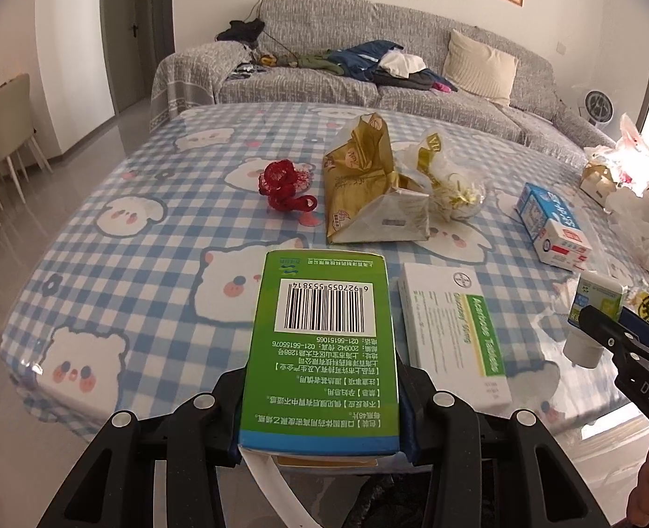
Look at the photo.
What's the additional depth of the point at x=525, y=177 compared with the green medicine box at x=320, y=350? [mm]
about 324 mm
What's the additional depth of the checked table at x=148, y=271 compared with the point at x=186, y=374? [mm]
about 56 mm
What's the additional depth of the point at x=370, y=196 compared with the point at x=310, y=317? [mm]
about 175 mm
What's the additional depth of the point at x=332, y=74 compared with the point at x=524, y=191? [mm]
about 729 mm
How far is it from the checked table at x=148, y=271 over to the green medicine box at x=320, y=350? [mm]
about 198 mm
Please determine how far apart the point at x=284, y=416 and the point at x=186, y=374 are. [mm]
about 119 mm
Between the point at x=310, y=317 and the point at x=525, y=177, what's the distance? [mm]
about 517 mm
